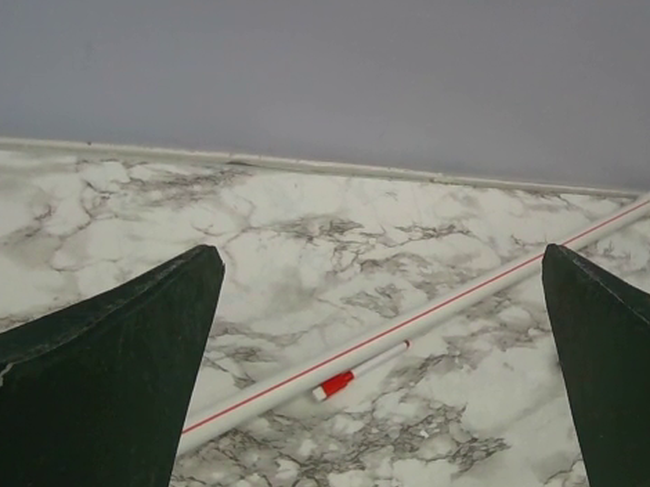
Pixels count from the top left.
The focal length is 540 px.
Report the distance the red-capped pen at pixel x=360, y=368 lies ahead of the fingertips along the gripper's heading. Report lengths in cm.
12.0 cm
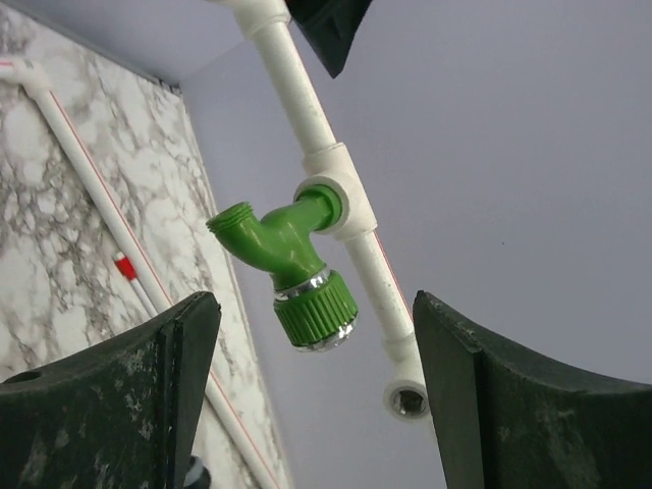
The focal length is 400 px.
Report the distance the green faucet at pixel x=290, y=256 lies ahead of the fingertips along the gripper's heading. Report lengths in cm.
3.5 cm
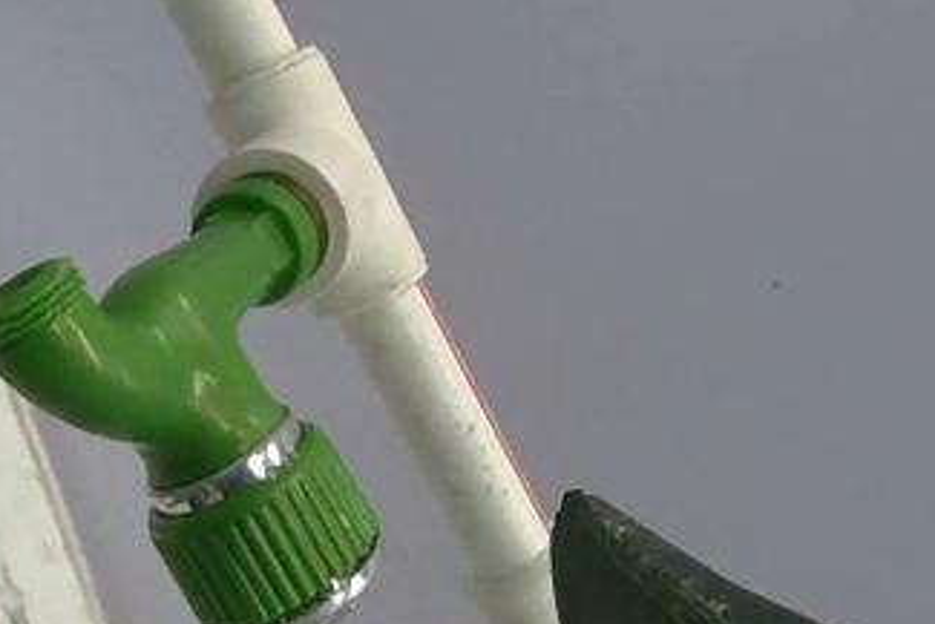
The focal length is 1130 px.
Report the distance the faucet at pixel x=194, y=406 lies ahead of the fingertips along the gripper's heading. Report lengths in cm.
3.7 cm
